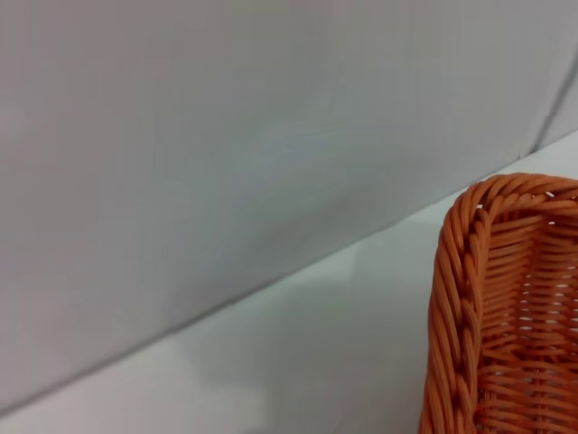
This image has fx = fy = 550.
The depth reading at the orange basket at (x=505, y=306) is 25.9 centimeters.
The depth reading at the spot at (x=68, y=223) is 18.8 centimeters.
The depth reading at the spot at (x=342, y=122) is 21.5 centimeters.
